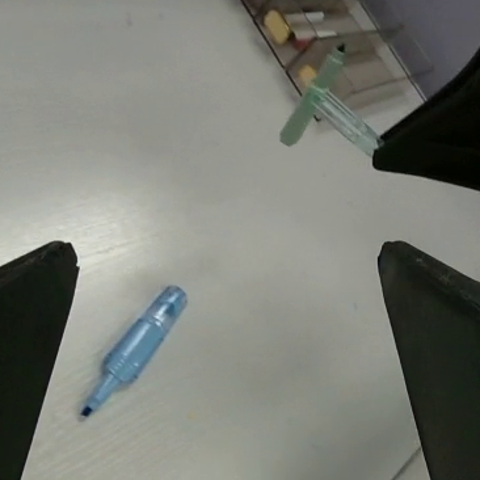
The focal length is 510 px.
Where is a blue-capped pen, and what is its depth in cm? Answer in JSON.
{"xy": [125, 363], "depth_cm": 35.7}
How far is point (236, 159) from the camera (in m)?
0.52
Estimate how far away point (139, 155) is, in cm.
45.8
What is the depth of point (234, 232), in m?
0.48
